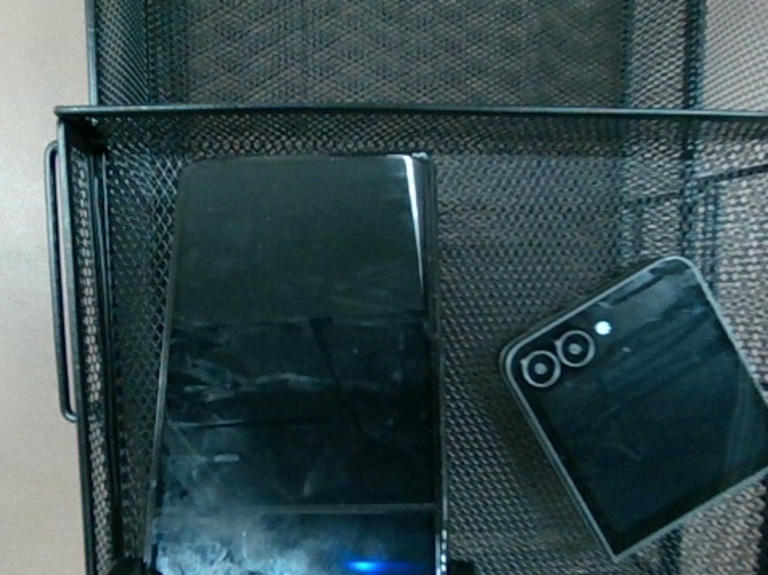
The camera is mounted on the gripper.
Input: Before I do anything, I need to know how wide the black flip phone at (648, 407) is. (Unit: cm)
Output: Roughly 7.2 cm.
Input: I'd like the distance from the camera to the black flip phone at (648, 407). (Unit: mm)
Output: It's about 206 mm away.
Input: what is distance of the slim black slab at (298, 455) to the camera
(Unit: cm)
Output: Close to 14.0 cm.
